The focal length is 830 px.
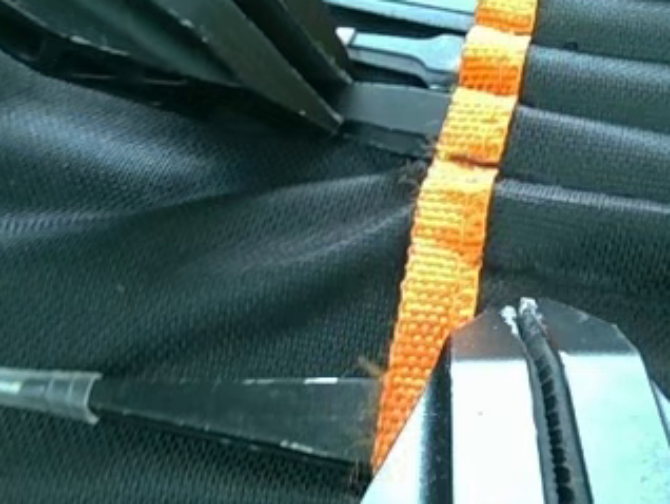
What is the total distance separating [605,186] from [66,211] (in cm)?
8.4

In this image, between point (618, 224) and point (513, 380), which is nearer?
point (513, 380)

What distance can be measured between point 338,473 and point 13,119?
0.081 metres

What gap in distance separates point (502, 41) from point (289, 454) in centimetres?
7.3

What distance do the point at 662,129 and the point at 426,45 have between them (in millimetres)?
40

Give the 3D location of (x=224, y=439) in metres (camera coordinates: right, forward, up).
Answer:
(-0.013, 0.104, -0.023)

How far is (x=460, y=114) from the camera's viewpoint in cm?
12.8

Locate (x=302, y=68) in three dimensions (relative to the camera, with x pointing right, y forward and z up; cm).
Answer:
(-0.4, 12.4, 2.7)

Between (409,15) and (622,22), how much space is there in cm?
3.5

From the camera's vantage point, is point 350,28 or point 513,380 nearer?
point 513,380

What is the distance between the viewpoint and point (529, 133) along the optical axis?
0.127m

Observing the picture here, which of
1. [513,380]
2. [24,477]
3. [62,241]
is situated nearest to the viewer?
[513,380]

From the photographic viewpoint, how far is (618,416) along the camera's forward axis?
0.066m

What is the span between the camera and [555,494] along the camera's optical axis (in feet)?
0.192

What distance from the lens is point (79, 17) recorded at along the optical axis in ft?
0.355

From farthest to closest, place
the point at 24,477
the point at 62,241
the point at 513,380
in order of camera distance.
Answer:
1. the point at 62,241
2. the point at 24,477
3. the point at 513,380

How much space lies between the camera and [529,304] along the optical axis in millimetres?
94

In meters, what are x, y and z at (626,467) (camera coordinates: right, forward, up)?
(0.022, 0.061, -0.017)

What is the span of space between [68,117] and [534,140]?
0.074 meters

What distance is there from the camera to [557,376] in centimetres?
7.1

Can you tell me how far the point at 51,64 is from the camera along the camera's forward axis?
0.393 feet

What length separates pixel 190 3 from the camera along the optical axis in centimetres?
10.8

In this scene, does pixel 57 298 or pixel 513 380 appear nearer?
pixel 513 380
